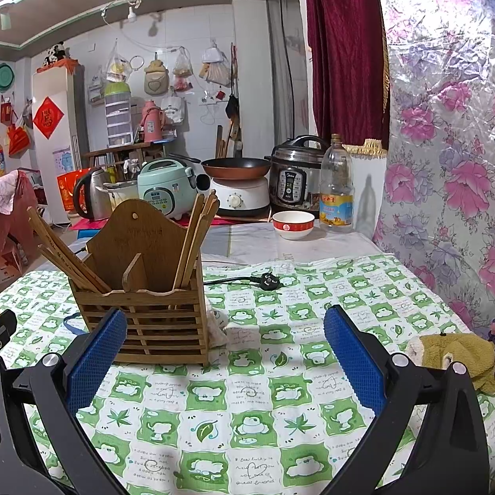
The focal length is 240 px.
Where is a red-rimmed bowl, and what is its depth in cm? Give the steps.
Pixel: (294, 224)
Edge pixels: (273, 225), (313, 225)
Size in the image = 313 - 273 = 40 px
True size ≈ 11.0 cm
Depth = focal length × true size / size in the image = 240 × 11.0 / 40 = 66.0 cm
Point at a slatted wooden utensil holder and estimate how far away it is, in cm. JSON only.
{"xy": [136, 251], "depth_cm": 27.5}
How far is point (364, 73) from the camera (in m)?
0.51
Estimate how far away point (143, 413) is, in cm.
20.1
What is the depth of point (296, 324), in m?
0.33
